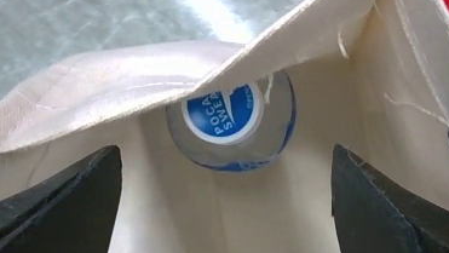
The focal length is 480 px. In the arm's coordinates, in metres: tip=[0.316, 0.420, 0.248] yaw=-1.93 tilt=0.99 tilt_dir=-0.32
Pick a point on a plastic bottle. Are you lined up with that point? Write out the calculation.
Plastic bottle: pixel (235, 131)
Where the gripper would land if lowered vertically: (239, 157)
Gap right in the image ≈ 0.002 m
Gap up in the image ≈ 0.010 m
Image right, in the arm's axes = (cos(yaw), sin(yaw)) = (cos(-1.93), sin(-1.93)) = (-0.352, -0.936)
Image up, in the arm's axes = (-sin(yaw), cos(yaw)) = (0.936, -0.352)
Move = gap right × image right + gap up × image up = 0.002 × (-0.352, -0.936) + 0.010 × (0.936, -0.352) = (0.009, -0.005) m
Goal = tip + move = (0.316, 0.420) + (0.009, -0.005) = (0.325, 0.415) m
Distance to move = √(0.009² + (-0.005)²) = 0.010 m
Lined up (within 0.02 m)? 0.010 < 0.02, so yes
